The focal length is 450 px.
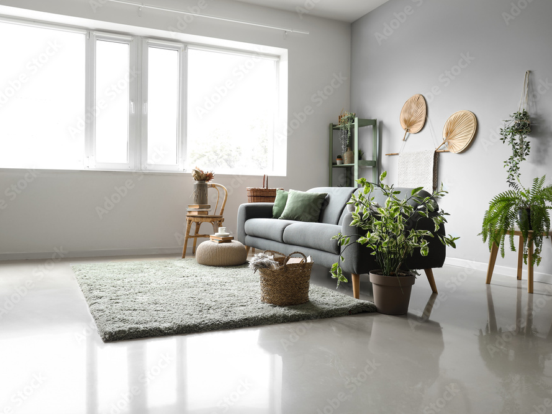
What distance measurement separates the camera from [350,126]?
6184 millimetres

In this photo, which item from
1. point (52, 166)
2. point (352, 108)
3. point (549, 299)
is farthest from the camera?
point (352, 108)

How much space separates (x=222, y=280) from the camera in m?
3.64

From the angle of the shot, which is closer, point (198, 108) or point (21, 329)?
point (21, 329)

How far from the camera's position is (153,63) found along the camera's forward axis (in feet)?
18.6

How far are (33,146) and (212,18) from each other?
264cm

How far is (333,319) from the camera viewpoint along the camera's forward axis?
105 inches

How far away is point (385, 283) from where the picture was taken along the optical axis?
9.05 ft

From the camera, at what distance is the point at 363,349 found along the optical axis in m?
2.14

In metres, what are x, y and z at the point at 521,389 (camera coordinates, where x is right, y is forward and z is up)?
(0.92, 1.72, -0.68)

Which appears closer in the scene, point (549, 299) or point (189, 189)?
point (549, 299)

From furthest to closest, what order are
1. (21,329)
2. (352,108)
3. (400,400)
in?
(352,108) > (21,329) > (400,400)

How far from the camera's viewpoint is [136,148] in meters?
5.53

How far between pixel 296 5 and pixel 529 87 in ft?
10.5

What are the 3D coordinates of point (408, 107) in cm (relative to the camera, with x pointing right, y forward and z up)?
(158, 546, 119)

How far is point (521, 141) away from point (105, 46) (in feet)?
15.3

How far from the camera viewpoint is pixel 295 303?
9.35 ft

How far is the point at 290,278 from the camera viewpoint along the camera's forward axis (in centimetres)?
278

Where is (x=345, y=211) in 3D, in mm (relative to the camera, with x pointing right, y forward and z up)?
(597, 3918, -37)

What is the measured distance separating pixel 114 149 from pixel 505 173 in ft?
14.0

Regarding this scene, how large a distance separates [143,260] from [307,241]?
2079mm

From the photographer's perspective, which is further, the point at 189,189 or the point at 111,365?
the point at 189,189

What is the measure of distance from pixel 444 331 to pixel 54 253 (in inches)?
167
